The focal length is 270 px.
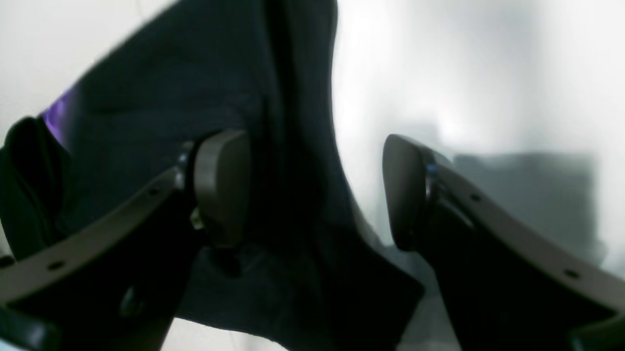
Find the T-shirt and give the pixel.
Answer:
(185, 88)

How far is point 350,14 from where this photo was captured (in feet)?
0.418

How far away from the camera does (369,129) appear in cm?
13.2

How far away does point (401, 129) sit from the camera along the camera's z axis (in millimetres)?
129
